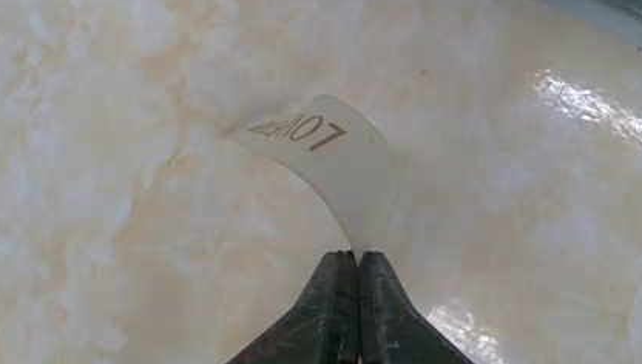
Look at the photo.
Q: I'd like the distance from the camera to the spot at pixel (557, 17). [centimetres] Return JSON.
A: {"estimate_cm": 23.8}
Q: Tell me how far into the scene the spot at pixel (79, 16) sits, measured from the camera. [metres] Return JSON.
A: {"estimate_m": 0.299}
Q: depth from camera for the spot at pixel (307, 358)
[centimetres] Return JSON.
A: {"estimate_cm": 8.7}
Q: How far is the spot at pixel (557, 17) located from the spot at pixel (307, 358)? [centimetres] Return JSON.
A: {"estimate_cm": 19.4}
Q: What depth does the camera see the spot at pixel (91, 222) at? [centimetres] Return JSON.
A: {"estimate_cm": 30.4}
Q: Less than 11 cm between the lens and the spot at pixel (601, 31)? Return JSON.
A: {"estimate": false}
